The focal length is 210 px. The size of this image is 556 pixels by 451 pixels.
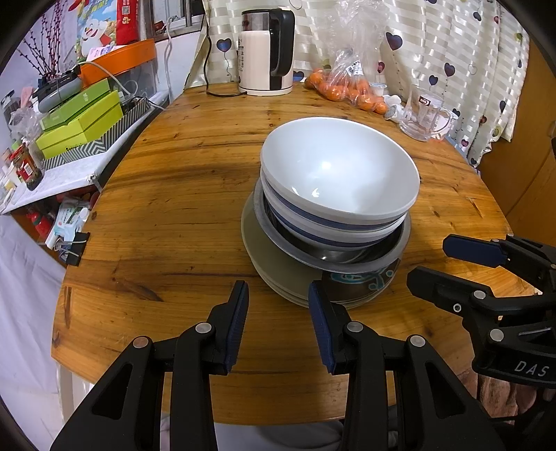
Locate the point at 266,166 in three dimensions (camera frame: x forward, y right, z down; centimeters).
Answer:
(12.3, -0.6, -4.0)

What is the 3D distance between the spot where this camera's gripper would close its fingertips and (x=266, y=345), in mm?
61

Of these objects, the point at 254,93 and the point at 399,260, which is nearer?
the point at 399,260

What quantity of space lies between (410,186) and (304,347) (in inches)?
5.69

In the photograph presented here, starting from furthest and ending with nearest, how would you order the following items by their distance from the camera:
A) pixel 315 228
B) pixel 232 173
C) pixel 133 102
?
pixel 133 102
pixel 232 173
pixel 315 228

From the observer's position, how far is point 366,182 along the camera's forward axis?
15.9cm

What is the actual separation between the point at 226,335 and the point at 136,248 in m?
0.184

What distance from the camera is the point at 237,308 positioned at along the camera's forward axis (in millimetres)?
97

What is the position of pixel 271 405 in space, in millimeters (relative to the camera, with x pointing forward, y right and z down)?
(125, -4, 134)

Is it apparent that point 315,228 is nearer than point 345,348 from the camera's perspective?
No

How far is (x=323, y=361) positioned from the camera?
0.076 meters

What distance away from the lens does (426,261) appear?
0.657 feet

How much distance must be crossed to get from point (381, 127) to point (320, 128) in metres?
0.329

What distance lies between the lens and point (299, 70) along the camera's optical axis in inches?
20.32

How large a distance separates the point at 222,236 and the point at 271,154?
107 mm

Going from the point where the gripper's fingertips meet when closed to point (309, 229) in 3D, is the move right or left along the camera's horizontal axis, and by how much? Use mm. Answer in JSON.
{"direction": "right", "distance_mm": 19}

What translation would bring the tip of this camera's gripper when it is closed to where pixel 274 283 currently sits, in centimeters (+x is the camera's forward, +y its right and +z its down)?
(2.3, -0.2, 0.3)

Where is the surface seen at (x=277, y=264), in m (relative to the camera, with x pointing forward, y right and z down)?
(0.156, 0.000, 0.023)

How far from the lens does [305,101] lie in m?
0.438

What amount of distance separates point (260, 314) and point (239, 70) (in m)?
0.556

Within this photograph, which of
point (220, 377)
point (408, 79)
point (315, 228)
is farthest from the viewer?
point (408, 79)

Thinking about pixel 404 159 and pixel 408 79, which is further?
pixel 408 79

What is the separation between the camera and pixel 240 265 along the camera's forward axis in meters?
0.195

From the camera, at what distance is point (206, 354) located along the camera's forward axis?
0.229ft

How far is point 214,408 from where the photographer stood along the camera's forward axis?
0.394 ft

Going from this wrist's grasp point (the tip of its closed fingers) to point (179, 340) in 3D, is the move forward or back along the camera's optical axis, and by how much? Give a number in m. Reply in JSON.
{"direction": "back", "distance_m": 0.061}

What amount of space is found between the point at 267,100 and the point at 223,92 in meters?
0.144
